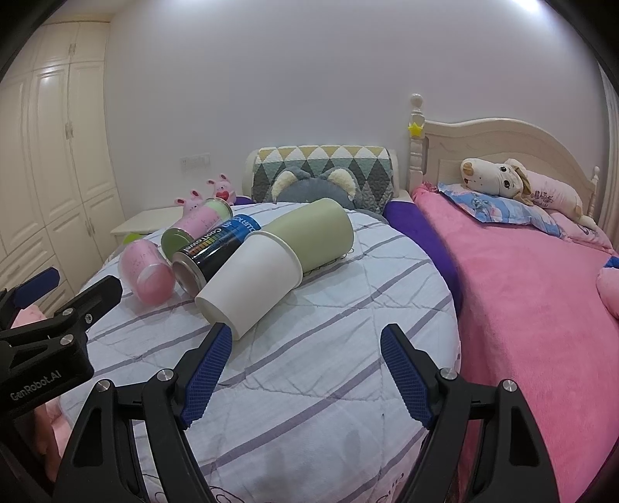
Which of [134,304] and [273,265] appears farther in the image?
[134,304]

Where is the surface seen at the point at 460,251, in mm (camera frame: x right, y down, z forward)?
(467, -41, 611)

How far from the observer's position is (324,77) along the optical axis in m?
0.939

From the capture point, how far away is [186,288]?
253mm

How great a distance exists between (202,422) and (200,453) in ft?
0.085

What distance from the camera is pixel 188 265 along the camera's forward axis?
23.0cm

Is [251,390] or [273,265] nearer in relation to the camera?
[251,390]

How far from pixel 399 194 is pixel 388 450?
3.713ft

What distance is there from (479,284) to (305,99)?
114.8cm

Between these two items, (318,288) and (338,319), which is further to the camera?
(318,288)

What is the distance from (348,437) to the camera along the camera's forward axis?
0.124 meters

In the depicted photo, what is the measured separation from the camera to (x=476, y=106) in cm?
81.6

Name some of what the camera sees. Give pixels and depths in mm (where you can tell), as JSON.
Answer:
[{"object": "white paper cup", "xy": [249, 280], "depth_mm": 200}, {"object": "black can", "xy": [211, 254], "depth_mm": 242}, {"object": "round worktop", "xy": [329, 367], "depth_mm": 174}, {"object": "pink bed", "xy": [542, 290]}, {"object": "pale green cup", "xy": [320, 231], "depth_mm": 272}]

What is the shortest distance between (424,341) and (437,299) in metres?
0.067

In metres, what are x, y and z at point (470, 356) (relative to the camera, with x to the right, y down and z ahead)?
(0.391, 0.215, 0.435)

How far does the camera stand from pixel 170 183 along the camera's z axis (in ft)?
4.750

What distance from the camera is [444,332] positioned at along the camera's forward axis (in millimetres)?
197

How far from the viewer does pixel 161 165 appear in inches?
54.36
